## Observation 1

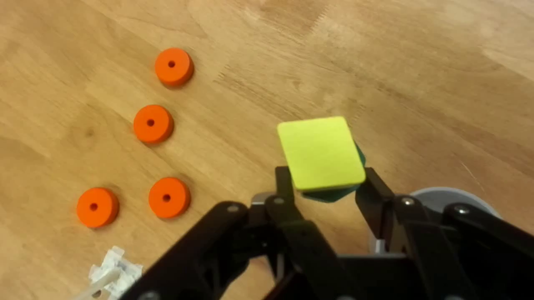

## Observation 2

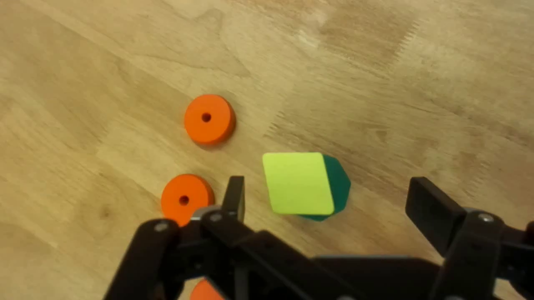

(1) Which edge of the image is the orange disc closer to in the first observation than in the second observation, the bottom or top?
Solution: Bottom
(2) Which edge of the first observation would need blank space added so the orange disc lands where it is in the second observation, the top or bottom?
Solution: Bottom
